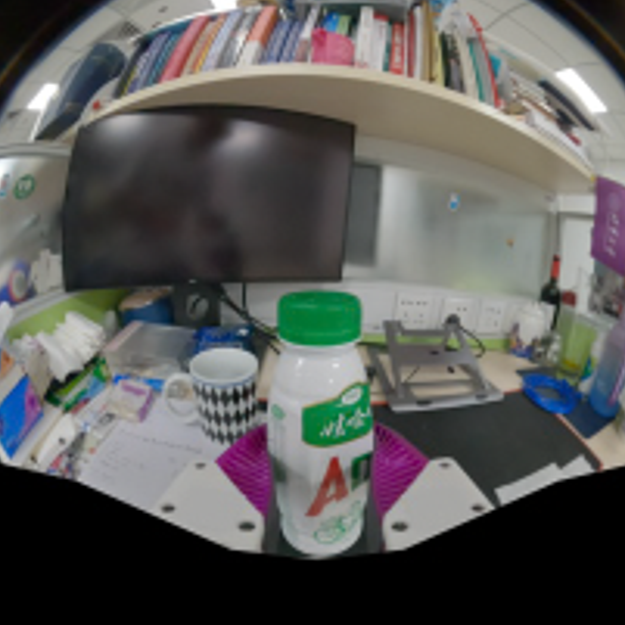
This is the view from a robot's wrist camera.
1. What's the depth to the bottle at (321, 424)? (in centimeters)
I'd estimate 9.3 centimeters.
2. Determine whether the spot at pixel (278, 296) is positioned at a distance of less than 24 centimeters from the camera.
No
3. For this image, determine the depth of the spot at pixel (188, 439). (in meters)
About 0.282 meters from the camera.
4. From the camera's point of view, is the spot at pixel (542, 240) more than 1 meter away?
No
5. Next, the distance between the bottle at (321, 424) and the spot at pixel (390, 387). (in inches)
~15.3 inches
